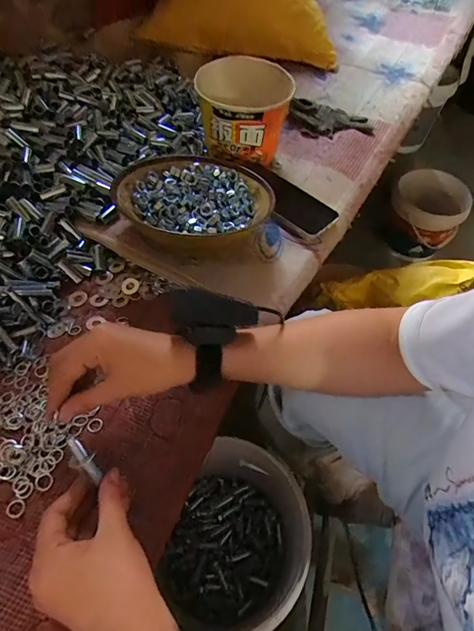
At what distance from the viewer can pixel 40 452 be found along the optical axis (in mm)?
348

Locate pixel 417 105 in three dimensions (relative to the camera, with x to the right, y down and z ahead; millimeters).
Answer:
(355, -412, 757)

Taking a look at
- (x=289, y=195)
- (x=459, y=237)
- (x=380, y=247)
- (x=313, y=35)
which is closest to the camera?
(x=289, y=195)

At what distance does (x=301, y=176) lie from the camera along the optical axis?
61.2cm

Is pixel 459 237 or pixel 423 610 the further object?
pixel 459 237

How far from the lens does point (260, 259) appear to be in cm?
49.0

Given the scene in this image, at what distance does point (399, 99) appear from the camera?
0.783m

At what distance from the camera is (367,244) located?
1180mm

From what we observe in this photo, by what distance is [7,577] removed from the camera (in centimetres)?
29.8

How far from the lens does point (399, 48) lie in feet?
3.001

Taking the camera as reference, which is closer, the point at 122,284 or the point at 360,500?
the point at 122,284

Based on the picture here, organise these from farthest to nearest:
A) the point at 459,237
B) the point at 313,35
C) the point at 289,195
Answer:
the point at 459,237
the point at 313,35
the point at 289,195

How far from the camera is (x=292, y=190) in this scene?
582mm

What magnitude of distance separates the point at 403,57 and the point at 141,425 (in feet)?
3.271

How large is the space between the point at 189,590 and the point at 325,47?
106.7cm

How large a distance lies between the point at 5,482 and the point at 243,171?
1.440 ft

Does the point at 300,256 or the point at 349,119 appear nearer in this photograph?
the point at 300,256

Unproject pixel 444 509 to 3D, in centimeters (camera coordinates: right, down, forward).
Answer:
(17.5, 16.4, 32.6)

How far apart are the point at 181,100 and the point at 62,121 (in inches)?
9.03

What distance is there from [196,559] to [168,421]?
427 millimetres

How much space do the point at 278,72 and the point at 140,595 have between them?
0.648 m

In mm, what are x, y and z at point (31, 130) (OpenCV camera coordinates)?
(-277, -249, 519)

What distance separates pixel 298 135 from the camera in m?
0.673
